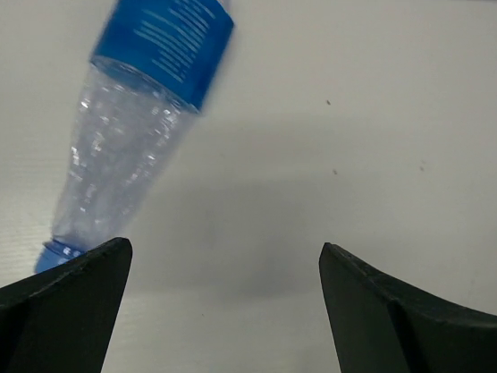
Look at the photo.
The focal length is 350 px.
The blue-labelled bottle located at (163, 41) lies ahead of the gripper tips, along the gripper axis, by 4.9 inches.
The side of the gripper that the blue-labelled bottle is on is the left.
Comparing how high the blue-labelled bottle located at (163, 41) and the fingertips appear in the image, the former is higher.
